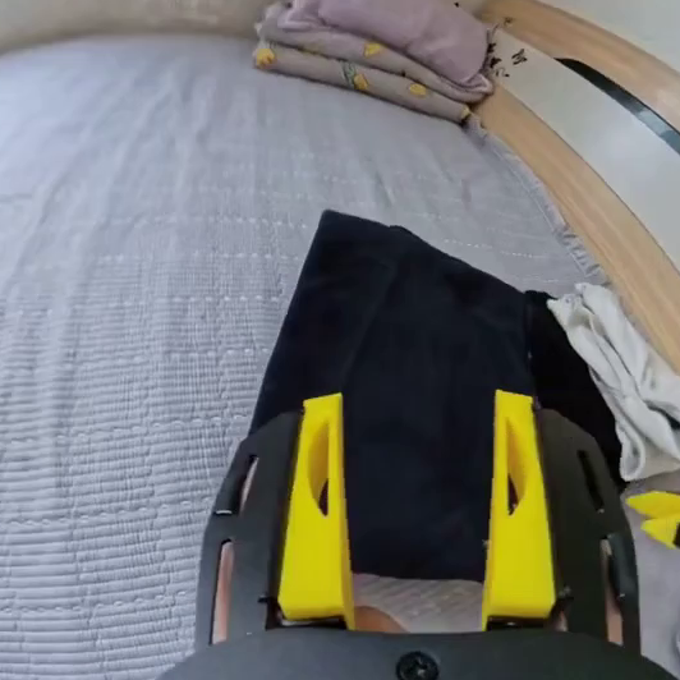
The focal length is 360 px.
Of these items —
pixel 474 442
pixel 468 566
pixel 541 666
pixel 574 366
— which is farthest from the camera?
pixel 574 366

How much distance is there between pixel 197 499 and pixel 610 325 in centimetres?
49.5

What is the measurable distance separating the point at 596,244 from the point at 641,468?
1.657ft

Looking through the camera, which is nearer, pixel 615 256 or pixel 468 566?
pixel 468 566

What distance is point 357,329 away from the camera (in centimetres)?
28.1

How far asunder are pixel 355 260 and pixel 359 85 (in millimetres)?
773

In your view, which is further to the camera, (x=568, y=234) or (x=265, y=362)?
(x=568, y=234)

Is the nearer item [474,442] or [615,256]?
[474,442]

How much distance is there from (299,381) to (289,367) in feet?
0.041

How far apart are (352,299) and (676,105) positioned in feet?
2.789

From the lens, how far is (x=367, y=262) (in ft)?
1.054

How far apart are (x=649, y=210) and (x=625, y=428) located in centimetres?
51.1

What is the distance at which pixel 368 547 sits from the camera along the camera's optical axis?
189mm

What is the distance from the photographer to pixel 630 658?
2.9 cm

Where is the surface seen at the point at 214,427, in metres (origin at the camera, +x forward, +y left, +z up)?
(0.262, 0.096, -0.062)

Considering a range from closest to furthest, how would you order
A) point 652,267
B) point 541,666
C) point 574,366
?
point 541,666, point 574,366, point 652,267

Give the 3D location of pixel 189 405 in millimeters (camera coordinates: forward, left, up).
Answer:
(268, 118, -47)

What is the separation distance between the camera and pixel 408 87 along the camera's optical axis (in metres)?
0.831

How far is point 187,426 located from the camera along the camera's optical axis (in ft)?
0.845

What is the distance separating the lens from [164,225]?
37.9cm

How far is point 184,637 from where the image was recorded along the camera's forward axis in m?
0.194

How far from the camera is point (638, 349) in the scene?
1.155ft

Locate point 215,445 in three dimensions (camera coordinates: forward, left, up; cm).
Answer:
(25.5, 9.4, -7.4)
